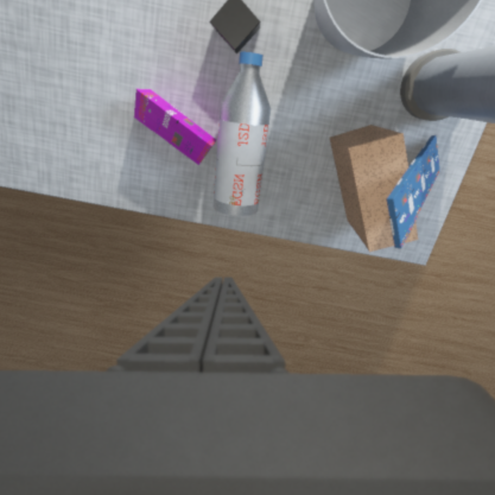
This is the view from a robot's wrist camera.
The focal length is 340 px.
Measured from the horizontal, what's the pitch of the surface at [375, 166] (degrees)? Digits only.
0
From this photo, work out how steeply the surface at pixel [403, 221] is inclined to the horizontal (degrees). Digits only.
54
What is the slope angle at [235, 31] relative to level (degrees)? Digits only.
0
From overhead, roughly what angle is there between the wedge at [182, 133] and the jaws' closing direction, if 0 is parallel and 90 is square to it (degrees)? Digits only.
37
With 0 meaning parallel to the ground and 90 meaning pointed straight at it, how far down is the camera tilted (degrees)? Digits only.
65
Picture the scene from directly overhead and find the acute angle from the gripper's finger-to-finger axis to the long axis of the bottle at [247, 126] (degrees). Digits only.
84
